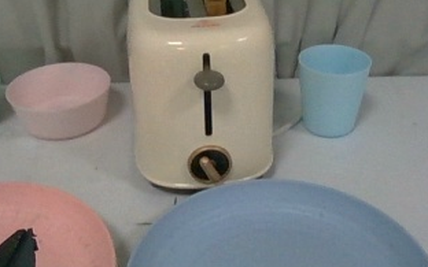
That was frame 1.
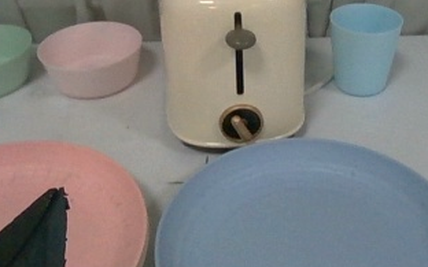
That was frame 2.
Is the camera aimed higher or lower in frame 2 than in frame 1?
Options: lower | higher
lower
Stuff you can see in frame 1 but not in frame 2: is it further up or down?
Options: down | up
up
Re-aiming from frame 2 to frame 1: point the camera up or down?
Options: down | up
up
